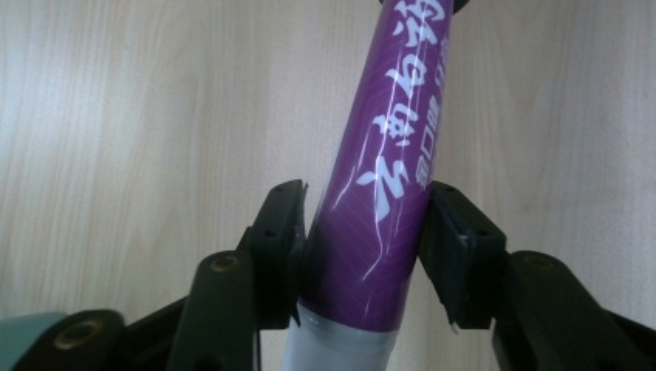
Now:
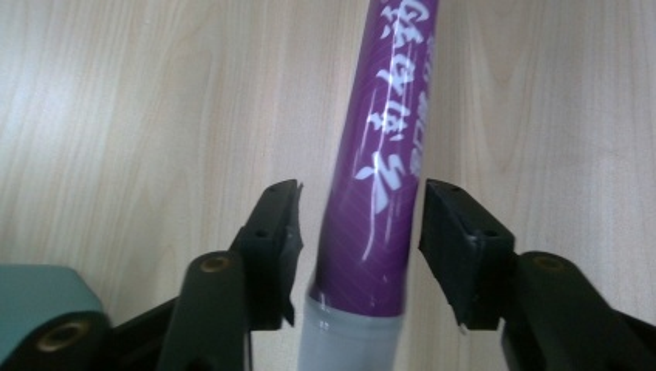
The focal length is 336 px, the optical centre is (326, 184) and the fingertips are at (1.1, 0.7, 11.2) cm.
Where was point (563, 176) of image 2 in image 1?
[599, 215]
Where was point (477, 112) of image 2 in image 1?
[496, 140]
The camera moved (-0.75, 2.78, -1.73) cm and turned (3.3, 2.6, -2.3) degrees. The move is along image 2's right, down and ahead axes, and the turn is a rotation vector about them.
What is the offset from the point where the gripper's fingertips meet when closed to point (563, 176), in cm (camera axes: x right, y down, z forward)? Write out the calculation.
In image 1: (599, 215)
Lens distortion: small
Corrected for the turn = (599, 215) rotated by (-3.3, -2.6, 2.3) degrees = (575, 244)
Parallax in y = 244 - 176 = 68 px
Pixels from centre = 244 - 184 = 60 px
Depth = (focal length * move down - pixels from centre * move ahead) / parallax = (336 * 2.78 - 60 * (-1.73)) / 68 = (934.08 - (-103.8)) / 68 = 1037.88 / 68 = 15.3 cm
Right of the camera = (x - centre x) * depth / focal length = (563 - 326) * 15.3 / 336 = 10.8 cm
Down from the camera = (y - centre y) * depth / focal length = (176 - 184) * 15.3 / 336 = -0.4 cm
From the fingertips = (right, down, depth) - fingertips = (10.8, -0.4, 15.3) - (1.1, 0.7, 11.2) = (9.7, -1.1, 4.1) cm
Between the fingers? no
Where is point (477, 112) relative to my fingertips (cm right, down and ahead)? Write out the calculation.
In image 1: (496, 140)
Lens distortion: small
Corrected for the turn = (496, 140) rotated by (-3.3, -2.6, 2.3) degrees = (478, 167)
Parallax in y = 167 - 112 = 55 px
Pixels from centre = 167 - 184 = -17 px
Depth = (focal length * move down - pixels from centre * move ahead) / parallax = (336 * 2.78 - (-17) * (-1.73)) / 55 = (934.08 - 29.41) / 55 = 904.67 / 55 = 16.4 cm
Right of the camera = (x - centre x) * depth / focal length = (477 - 326) * 16.4 / 336 = 7.4 cm
Down from the camera = (y - centre y) * depth / focal length = (112 - 184) * 16.4 / 336 = -3.5 cm
From the fingertips = (right, down, depth) - fingertips = (7.4, -3.5, 16.4) - (1.1, 0.7, 11.2) = (6.3, -4.2, 5.2) cm
Between the fingers? no
